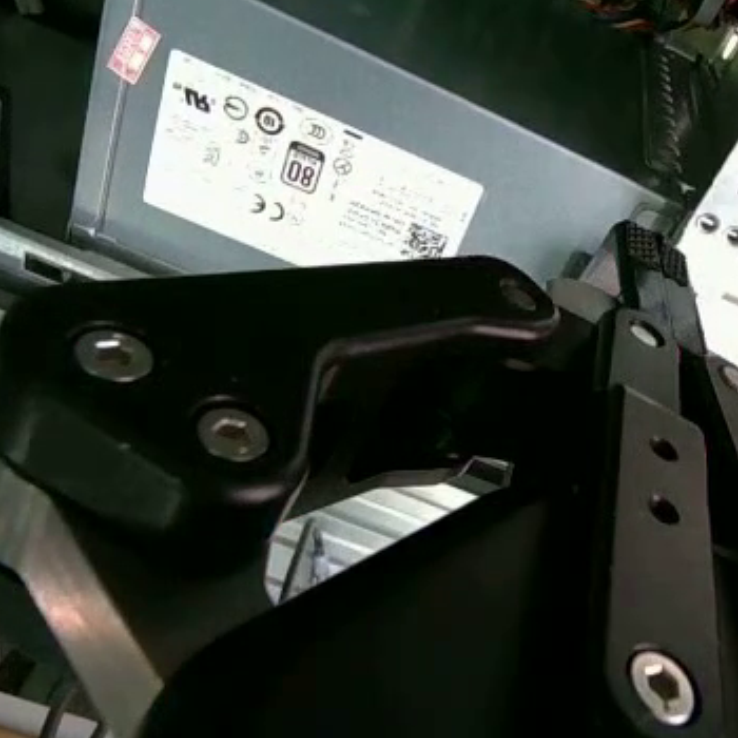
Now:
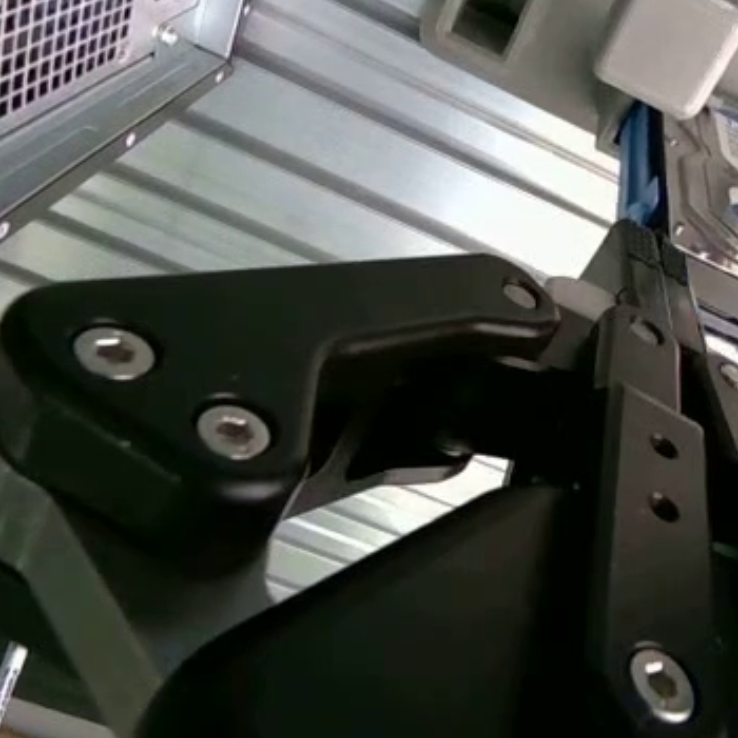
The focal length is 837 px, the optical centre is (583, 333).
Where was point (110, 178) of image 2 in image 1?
hidden
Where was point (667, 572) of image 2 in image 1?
on the gripper
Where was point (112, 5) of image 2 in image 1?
hidden
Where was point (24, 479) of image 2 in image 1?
on the gripper
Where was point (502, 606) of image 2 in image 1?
on the gripper
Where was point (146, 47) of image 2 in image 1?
hidden
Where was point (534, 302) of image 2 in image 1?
on the gripper
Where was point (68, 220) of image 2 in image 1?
hidden
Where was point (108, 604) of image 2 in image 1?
on the gripper
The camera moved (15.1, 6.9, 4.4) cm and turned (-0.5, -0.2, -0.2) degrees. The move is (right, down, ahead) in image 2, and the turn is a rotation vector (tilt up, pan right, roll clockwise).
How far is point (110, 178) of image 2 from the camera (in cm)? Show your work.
Same point in image 1: hidden, so can't triangulate
Estimated depth ≈ 37.8 cm
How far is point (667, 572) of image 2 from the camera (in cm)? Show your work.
Same point in image 1: it moves with the camera, so can't triangulate
Estimated depth ≈ 7.6 cm
